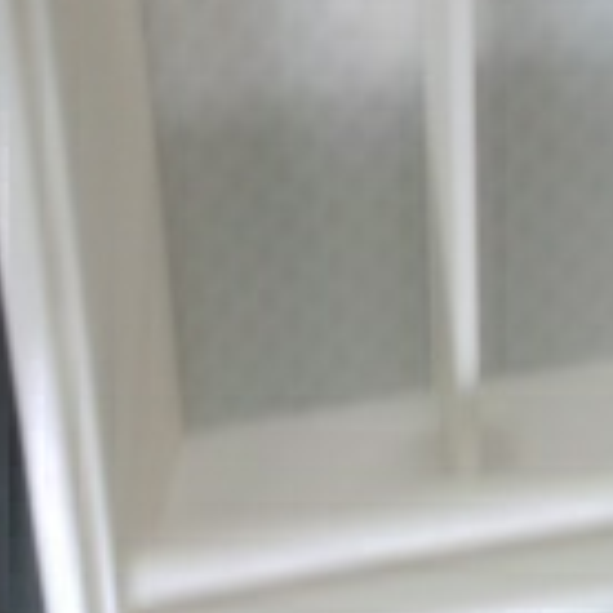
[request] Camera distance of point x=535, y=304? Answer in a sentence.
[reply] Point x=535, y=304 sits about 16.6 centimeters away.
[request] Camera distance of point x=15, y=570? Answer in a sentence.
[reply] Point x=15, y=570 sits about 18.2 centimeters away.
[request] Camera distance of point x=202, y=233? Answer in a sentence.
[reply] Point x=202, y=233 sits about 16.4 centimeters away.
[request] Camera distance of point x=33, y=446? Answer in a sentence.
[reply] Point x=33, y=446 sits about 11.0 centimeters away.
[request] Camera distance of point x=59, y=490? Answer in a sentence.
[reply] Point x=59, y=490 sits about 11.1 centimeters away.
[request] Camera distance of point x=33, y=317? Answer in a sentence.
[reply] Point x=33, y=317 sits about 10.7 centimeters away.
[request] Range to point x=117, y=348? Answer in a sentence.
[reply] That's 12.6 centimeters.
